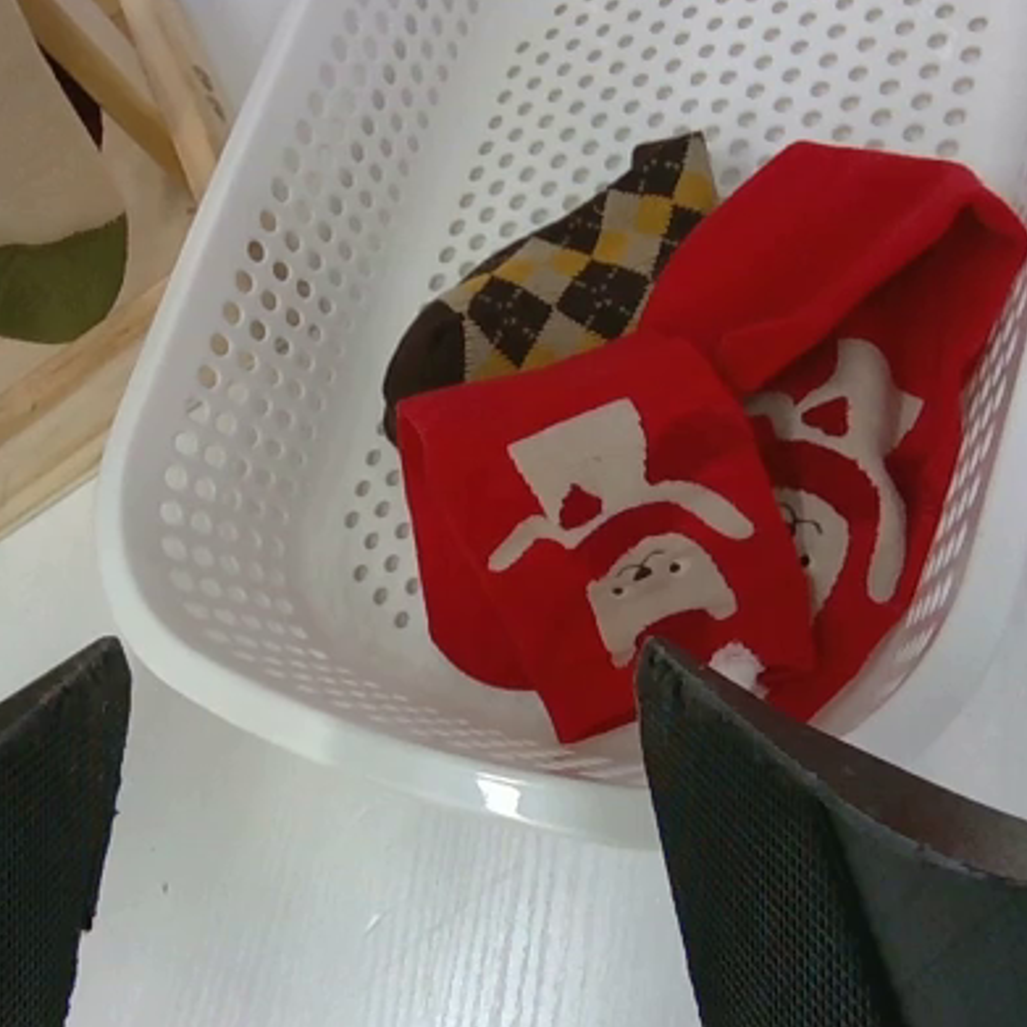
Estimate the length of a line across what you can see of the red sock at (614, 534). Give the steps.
True size ≈ 10.6 cm
Opposite edges: (425, 588), (769, 491)
Size in pixels = sqrt((769 - 425)^2 + (588 - 491)^2) = 357 px
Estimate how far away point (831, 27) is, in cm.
34.5
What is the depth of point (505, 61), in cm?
40.3
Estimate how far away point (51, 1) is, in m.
0.366
